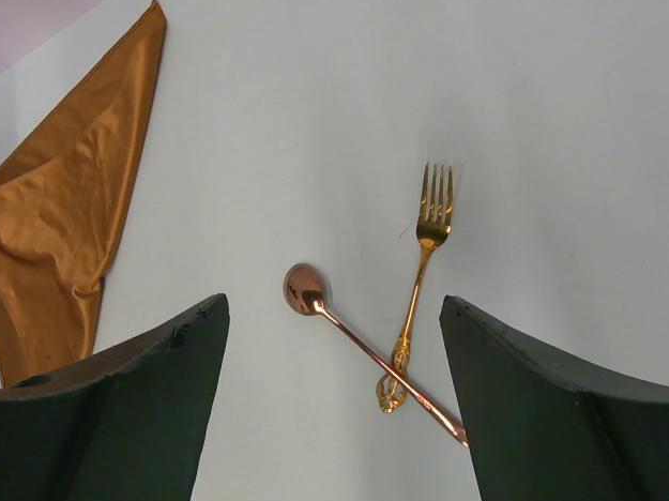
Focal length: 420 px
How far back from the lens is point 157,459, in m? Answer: 0.092 m
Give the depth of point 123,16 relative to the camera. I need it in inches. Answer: 20.9 in
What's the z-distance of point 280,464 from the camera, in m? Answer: 0.386 m
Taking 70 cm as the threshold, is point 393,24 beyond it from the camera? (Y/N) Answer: N
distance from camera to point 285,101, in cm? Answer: 41.0 cm
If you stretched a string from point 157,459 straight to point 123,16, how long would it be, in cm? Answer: 60.3 cm
